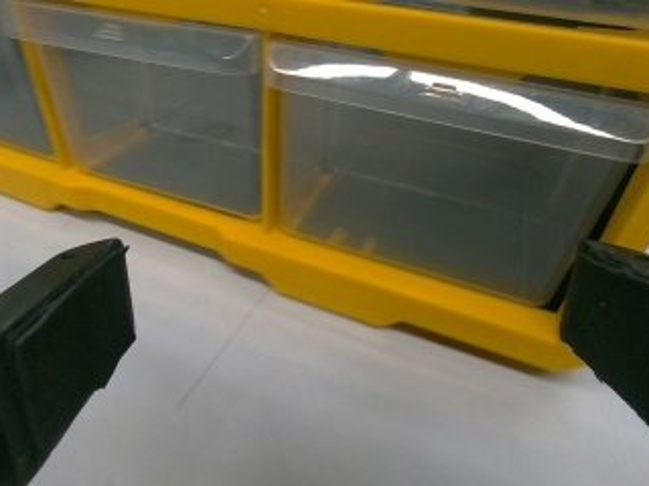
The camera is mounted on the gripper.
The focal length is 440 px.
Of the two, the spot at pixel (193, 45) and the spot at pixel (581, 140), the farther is the spot at pixel (193, 45).
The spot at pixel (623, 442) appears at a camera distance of 15.6 centimetres.
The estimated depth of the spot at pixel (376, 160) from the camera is 15.7 centimetres.
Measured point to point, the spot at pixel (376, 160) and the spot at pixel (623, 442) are 13.1 centimetres apart.
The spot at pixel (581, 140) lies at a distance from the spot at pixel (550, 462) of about 10.5 centimetres.
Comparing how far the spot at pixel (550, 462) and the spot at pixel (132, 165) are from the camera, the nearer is the spot at pixel (550, 462).
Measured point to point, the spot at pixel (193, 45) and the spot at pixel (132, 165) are 7.7 centimetres apart.
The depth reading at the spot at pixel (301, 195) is 17.8 centimetres.
